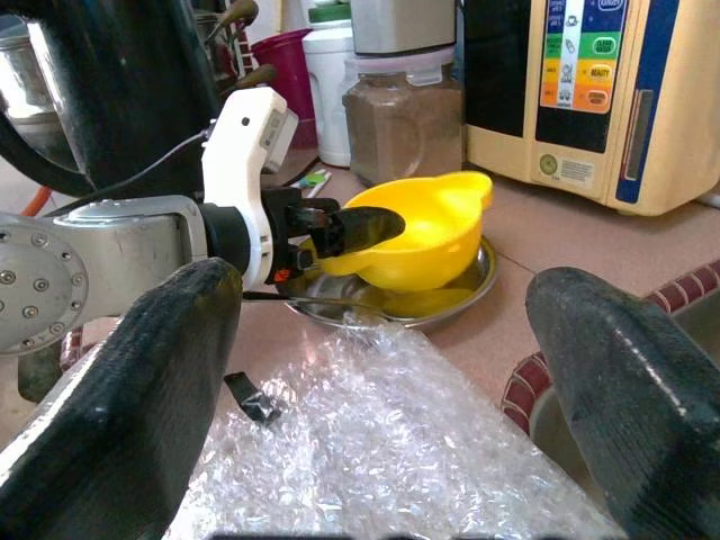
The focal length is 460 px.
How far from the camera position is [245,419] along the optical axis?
9.21 inches

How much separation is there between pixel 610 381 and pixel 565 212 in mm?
394

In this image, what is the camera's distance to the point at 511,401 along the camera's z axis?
245 mm

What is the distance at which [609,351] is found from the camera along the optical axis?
2.76 inches

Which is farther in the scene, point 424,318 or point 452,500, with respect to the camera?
point 424,318

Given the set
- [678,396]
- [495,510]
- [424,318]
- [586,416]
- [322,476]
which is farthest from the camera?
[424,318]

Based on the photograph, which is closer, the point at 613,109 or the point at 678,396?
the point at 678,396

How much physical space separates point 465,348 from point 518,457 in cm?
12.0

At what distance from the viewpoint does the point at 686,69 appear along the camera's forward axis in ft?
0.99

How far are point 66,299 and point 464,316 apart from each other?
231 mm

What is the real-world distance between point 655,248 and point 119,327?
0.40m

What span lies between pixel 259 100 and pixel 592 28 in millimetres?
265

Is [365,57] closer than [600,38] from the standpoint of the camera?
No

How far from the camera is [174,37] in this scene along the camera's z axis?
1.291 ft

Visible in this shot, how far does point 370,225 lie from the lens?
12.06 inches

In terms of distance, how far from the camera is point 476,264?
0.32m

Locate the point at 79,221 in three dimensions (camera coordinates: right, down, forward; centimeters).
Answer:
(-13.0, -2.0, 21.0)

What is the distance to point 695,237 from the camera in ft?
1.18

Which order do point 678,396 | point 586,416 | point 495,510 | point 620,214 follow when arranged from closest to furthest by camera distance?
point 678,396
point 586,416
point 495,510
point 620,214

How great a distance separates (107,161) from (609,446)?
0.44m

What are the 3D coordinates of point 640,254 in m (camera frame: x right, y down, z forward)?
(0.224, -0.007, 0.349)

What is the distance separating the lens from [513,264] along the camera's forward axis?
0.36 metres

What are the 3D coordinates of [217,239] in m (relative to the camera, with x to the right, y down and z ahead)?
(-0.075, -0.014, 0.244)
